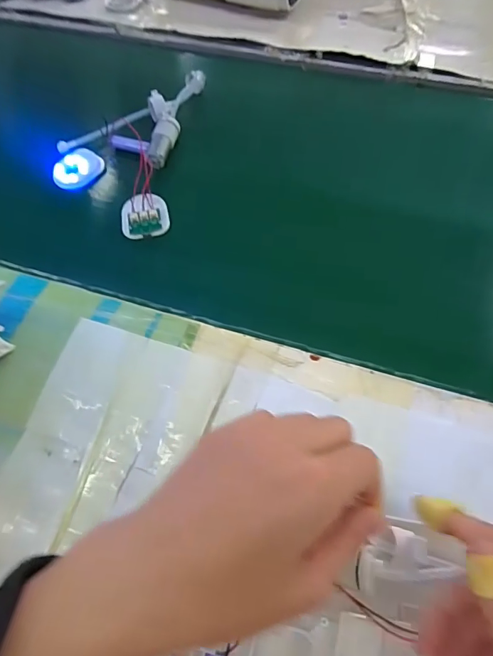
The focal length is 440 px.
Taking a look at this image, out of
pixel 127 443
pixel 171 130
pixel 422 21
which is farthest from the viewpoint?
pixel 422 21

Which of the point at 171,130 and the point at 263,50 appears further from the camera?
the point at 263,50

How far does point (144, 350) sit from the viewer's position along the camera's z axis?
38.1cm

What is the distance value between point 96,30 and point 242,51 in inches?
8.96

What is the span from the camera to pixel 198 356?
38.3 centimetres

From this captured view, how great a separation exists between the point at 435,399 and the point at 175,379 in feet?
0.70

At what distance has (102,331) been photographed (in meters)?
0.39

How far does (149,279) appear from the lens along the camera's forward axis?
2.309 ft

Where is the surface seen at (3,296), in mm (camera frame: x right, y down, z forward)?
(-228, -29, 410)

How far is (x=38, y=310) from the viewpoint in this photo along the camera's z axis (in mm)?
402

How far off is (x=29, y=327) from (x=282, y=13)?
579 millimetres

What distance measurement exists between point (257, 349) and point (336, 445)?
0.640ft

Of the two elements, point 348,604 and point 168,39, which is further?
point 168,39

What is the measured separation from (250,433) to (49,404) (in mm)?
241

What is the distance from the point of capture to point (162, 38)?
0.62 m

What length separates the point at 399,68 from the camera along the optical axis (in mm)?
568

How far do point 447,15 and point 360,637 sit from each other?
0.78 meters

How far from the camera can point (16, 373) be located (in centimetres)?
37.6

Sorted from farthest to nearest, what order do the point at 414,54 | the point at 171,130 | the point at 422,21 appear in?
the point at 422,21 > the point at 414,54 > the point at 171,130

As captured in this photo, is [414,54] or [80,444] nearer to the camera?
[80,444]

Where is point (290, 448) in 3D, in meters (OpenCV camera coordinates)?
(0.018, 0.049, 0.180)

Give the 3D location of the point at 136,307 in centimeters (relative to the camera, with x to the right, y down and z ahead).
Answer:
(-10.2, -1.9, 40.8)

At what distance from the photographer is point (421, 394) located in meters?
0.36
